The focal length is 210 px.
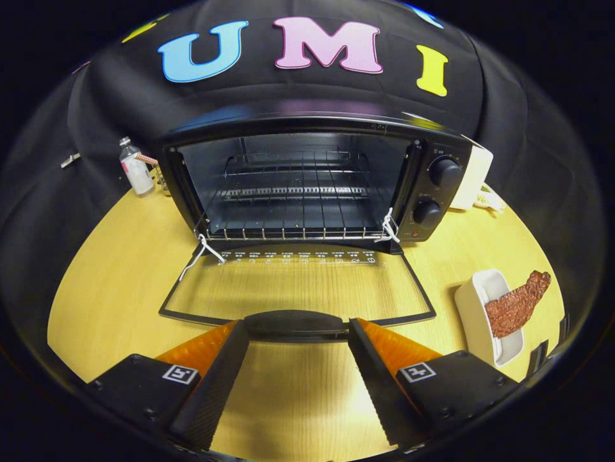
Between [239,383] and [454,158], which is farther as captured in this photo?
[454,158]

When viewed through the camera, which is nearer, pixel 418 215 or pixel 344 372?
pixel 344 372

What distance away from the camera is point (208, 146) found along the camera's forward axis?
241 mm

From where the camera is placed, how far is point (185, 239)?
0.976ft

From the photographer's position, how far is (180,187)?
7.95 inches

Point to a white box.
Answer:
(475, 176)

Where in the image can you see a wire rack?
(291,205)

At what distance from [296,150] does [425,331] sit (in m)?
0.436

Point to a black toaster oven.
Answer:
(316,179)

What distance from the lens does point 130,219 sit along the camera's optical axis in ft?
1.128

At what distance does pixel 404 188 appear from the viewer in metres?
0.207

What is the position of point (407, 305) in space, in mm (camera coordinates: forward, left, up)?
(210, -117, -97)

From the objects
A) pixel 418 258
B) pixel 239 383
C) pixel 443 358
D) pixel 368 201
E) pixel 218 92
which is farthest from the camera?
pixel 218 92

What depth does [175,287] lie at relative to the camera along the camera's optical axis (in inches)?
9.07

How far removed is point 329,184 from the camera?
34.9cm

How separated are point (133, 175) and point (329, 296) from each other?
518 millimetres

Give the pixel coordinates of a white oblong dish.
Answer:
(480,314)

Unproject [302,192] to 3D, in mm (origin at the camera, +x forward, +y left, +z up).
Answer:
(336, 8, 71)

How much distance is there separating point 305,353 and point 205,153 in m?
0.294

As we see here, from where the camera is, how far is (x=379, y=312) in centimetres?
20.6

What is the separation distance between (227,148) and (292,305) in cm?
30.7

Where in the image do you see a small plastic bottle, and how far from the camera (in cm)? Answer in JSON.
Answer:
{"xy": [135, 169], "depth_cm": 35.0}
